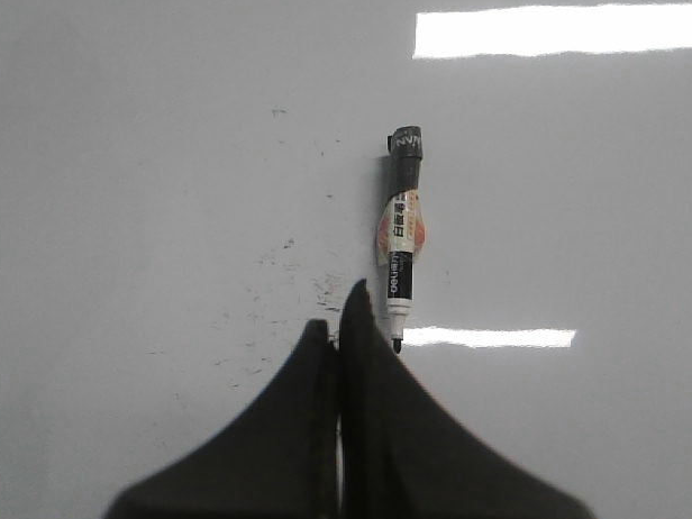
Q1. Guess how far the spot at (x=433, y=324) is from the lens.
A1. 0.341m

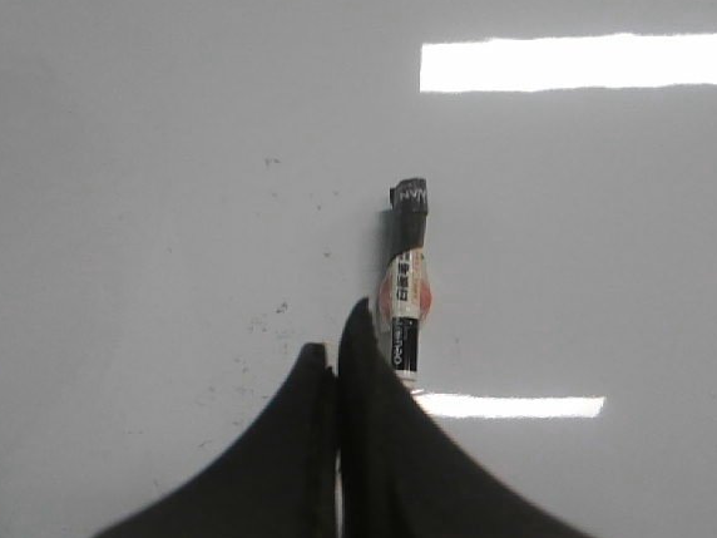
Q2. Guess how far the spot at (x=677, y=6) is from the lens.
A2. 0.411m

